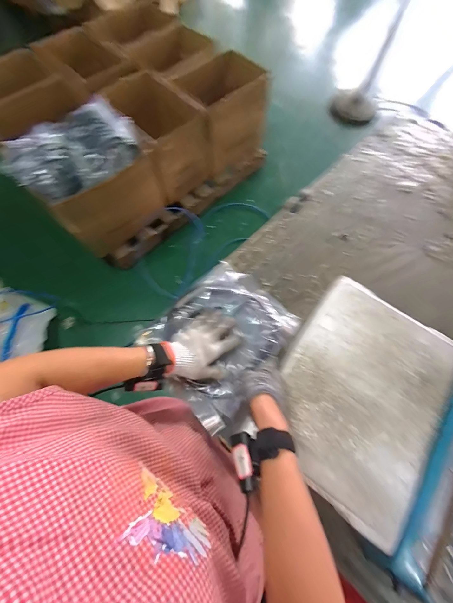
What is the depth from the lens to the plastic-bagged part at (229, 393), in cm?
54.0
